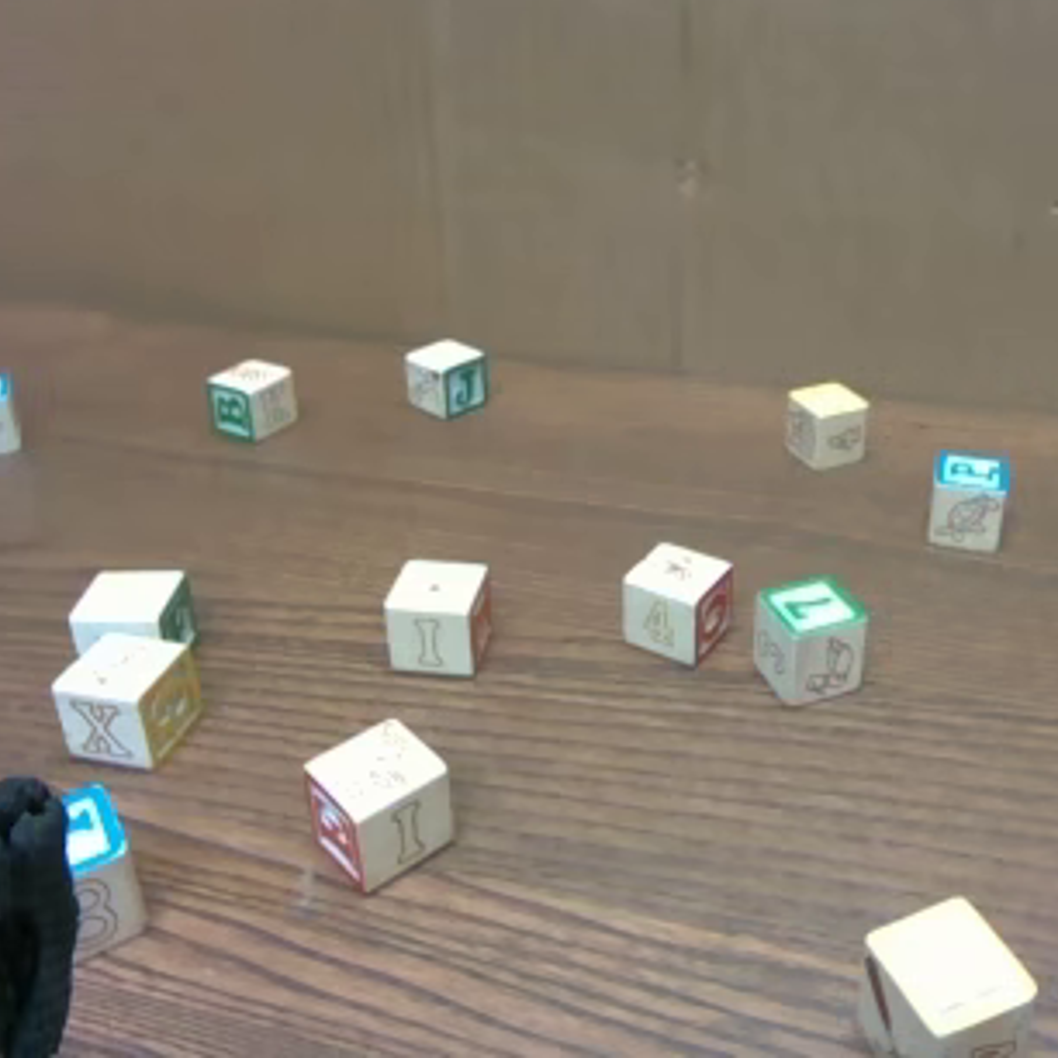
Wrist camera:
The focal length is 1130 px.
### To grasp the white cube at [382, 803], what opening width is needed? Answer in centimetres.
Approx. 4.1cm

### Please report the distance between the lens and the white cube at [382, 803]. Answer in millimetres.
Approx. 307mm

